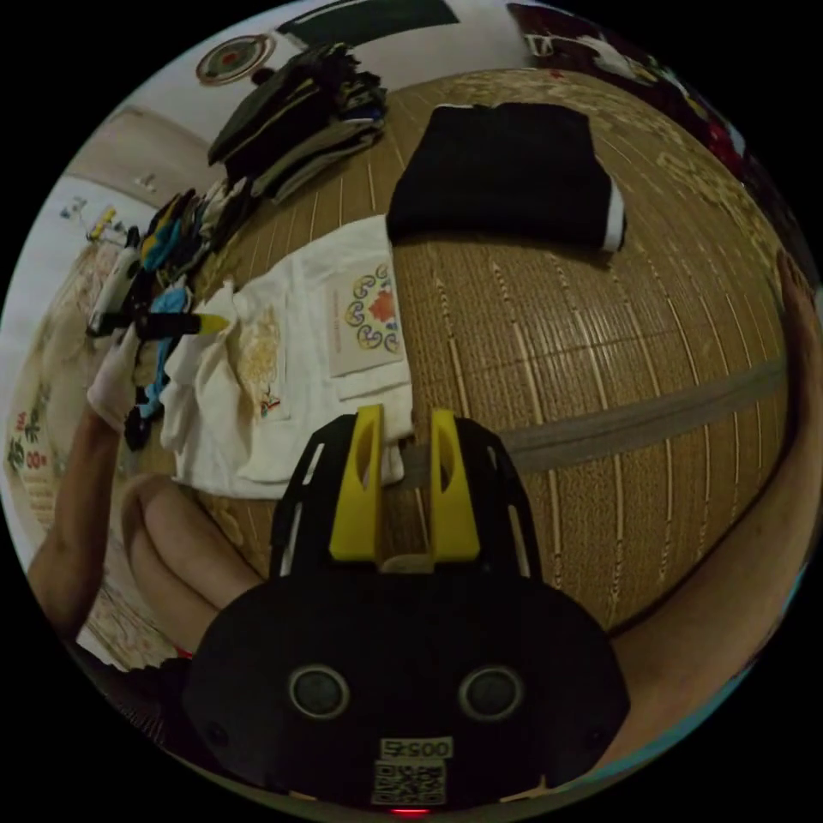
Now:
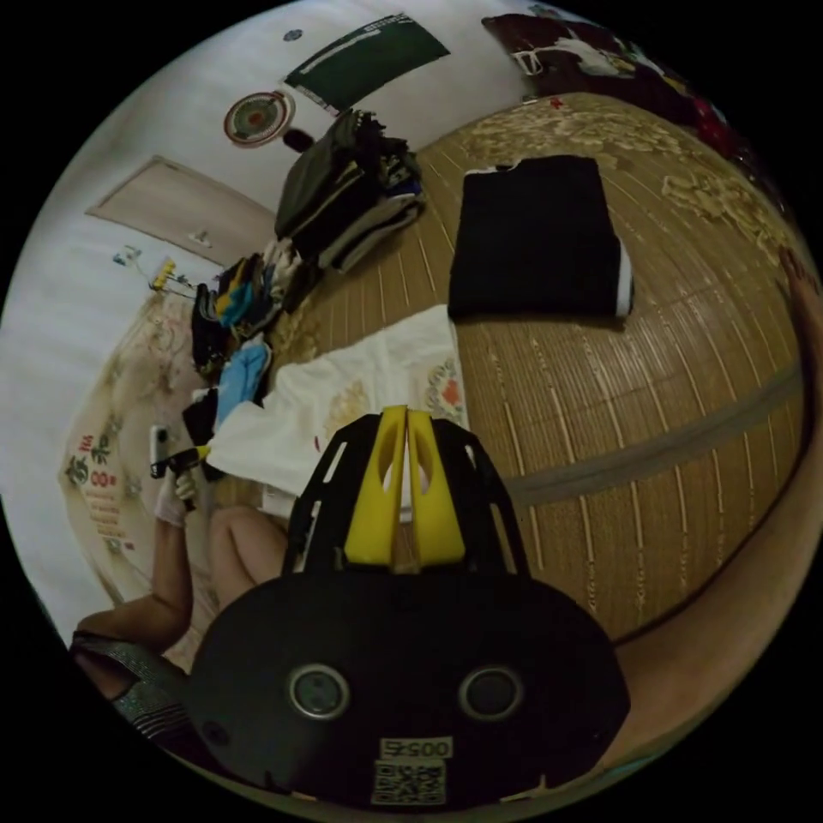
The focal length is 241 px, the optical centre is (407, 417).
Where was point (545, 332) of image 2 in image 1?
[510, 256]
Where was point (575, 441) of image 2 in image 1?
[545, 395]
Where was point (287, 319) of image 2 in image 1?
[213, 259]
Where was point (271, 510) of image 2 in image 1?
[183, 479]
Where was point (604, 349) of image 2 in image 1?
[585, 285]
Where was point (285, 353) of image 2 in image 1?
[204, 295]
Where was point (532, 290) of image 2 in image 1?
[497, 207]
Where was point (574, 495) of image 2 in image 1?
[541, 469]
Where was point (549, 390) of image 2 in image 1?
[512, 326]
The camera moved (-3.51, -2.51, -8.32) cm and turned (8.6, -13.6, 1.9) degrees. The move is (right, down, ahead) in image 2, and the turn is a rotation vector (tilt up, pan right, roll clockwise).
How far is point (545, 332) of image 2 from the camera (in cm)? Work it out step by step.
Match in image 1: (510, 256)
Lens distortion: too large to triangulate
Depth by eye: about 27.9 cm
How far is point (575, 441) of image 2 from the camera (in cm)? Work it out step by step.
Match in image 1: (545, 395)
Lens distortion: too large to triangulate
Depth by eye: about 23.9 cm
